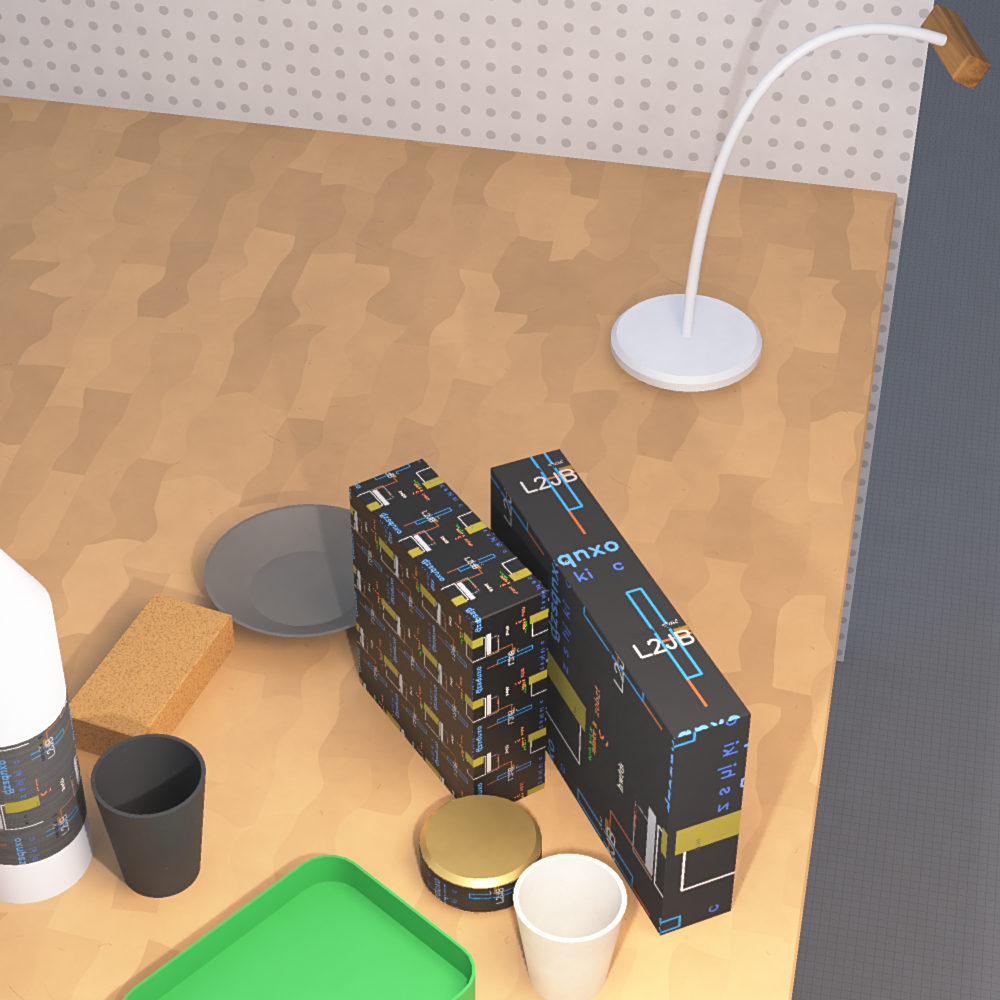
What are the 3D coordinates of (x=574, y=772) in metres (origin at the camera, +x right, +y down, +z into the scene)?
(0.054, 0.196, 1.633)

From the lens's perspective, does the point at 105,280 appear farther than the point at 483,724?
Yes

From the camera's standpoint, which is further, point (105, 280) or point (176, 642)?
point (105, 280)

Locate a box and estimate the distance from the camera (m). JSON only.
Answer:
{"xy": [151, 674], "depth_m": 1.696}

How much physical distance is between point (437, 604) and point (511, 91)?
882 millimetres

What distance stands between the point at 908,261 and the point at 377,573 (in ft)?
6.157

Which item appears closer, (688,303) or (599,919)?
(599,919)

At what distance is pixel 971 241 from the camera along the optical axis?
3.365 metres

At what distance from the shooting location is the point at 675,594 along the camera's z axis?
5.956ft

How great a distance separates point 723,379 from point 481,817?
57.6 cm

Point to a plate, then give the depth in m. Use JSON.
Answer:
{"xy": [286, 571], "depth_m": 1.830}

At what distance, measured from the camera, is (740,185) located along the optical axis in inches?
89.71

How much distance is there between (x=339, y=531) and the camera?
1.852 meters

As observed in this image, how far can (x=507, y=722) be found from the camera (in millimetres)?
1587

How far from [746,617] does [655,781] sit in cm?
34.1

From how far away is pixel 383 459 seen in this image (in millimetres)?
1946

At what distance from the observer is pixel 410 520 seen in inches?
62.37

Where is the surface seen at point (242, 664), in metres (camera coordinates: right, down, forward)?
(-0.199, 0.127, 1.754)

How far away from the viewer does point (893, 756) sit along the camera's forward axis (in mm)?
2568
